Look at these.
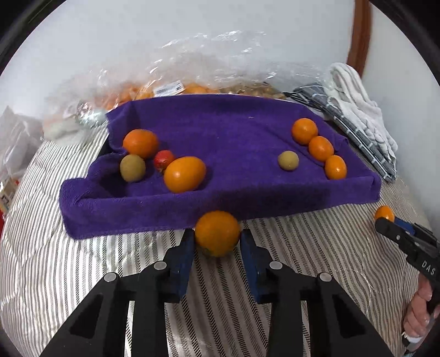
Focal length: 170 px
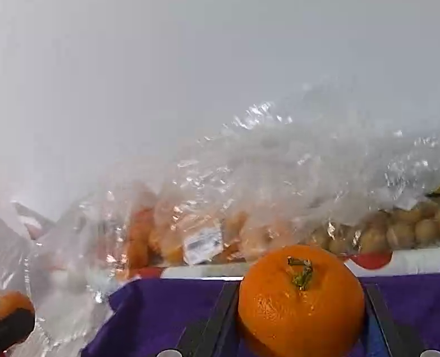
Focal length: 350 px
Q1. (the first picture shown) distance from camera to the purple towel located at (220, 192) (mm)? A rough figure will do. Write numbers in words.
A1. one hundred seventeen millimetres

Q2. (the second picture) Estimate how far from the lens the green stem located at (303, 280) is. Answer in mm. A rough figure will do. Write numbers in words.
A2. ninety-seven millimetres

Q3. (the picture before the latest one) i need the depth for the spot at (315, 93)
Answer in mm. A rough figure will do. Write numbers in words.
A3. three hundred eight millimetres

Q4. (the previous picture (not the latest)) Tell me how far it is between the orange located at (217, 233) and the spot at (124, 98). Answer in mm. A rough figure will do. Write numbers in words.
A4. two hundred ninety-five millimetres

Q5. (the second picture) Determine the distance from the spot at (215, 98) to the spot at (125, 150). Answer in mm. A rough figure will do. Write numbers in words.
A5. one hundred seventy-two millimetres

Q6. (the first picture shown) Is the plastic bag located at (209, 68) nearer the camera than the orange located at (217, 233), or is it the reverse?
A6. the orange

